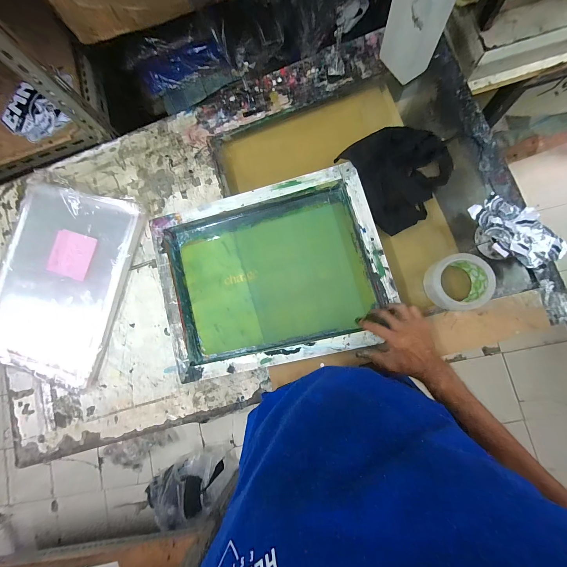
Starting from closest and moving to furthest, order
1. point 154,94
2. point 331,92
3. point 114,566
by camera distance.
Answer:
point 331,92
point 154,94
point 114,566

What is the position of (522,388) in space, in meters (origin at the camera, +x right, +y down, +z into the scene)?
(1.058, 0.465, 1.140)

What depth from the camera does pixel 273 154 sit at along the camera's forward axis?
2.087 feet

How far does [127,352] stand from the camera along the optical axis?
590mm

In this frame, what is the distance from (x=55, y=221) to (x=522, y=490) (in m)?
0.901

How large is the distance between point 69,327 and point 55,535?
5.066 feet

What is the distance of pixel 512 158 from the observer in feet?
4.039

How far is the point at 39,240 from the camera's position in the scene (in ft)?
2.025

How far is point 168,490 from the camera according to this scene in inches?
43.69

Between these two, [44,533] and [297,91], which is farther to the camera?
[44,533]

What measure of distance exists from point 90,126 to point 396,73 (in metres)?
0.705

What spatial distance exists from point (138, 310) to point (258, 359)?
31.9 cm

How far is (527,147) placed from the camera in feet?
3.948

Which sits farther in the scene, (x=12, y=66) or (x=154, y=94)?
(x=154, y=94)

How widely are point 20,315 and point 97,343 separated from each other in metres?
0.199

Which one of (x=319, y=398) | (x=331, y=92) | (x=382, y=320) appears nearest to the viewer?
(x=319, y=398)

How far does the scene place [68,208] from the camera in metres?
0.621

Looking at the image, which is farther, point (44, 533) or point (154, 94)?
point (44, 533)

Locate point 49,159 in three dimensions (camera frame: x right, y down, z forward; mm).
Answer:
(-605, -321, 667)

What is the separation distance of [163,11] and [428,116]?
0.588 meters

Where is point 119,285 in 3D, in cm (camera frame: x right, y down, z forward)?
(-38.2, 0.5, 59.9)

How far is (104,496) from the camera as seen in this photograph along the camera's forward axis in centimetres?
129.7

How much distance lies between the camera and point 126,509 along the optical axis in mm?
1273
